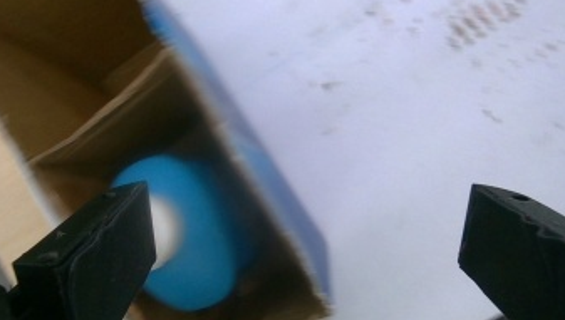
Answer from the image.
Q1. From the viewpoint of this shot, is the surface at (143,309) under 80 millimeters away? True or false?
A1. False

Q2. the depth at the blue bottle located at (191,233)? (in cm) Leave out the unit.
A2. 16.8

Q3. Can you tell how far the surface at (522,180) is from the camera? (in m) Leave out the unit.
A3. 0.324

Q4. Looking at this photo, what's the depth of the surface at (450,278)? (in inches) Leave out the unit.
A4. 12.9

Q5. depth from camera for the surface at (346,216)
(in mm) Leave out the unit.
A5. 332

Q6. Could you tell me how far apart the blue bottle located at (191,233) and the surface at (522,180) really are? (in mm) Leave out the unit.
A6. 298

